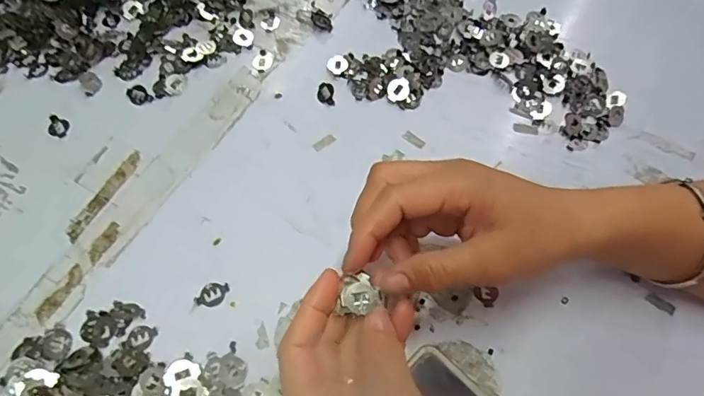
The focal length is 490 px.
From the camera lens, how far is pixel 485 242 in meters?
0.261

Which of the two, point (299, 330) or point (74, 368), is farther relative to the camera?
point (74, 368)

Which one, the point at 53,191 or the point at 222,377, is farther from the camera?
the point at 53,191

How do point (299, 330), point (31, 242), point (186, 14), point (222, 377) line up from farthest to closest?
point (186, 14)
point (31, 242)
point (222, 377)
point (299, 330)

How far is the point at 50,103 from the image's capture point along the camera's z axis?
0.406 m

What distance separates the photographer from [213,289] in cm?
33.3

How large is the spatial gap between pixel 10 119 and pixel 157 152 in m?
0.129

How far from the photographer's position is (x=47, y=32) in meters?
0.435

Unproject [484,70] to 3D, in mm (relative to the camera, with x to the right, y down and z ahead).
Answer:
(113, -109, 423)

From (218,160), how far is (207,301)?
11.1 cm

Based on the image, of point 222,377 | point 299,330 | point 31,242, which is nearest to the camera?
point 299,330

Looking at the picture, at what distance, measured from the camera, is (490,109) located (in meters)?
0.407

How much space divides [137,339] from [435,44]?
0.332 metres

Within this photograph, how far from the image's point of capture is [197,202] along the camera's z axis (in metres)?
0.364

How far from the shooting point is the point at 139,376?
0.989 ft

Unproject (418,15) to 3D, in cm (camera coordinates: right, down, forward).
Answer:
(6.1, -16.7, 45.3)

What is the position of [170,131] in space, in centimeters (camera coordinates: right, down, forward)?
(-14.5, -5.3, 39.4)

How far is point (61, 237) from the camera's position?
0.352 metres

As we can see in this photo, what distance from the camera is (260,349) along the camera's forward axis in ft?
1.030

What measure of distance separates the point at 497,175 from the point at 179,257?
0.719ft

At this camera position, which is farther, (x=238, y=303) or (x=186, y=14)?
(x=186, y=14)

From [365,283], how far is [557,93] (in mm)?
250

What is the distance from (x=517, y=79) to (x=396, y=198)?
0.220 meters
